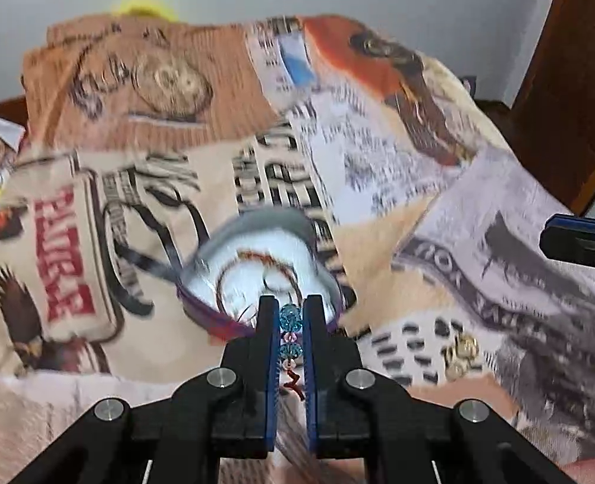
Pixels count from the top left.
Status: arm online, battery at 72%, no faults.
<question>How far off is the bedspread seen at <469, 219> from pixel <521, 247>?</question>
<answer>73mm.</answer>
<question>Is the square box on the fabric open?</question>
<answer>The box on the fabric is heart-shaped rather than square, and it is open.</answer>
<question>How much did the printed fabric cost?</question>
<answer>I can't tell the fabric's price from a photo.</answer>
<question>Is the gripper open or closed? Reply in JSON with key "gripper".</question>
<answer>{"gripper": "closed"}</answer>
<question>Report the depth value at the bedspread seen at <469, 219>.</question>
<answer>288mm.</answer>
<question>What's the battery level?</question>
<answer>The battery is at 72%.</answer>
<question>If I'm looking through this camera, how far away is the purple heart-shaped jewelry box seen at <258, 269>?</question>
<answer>240mm.</answer>
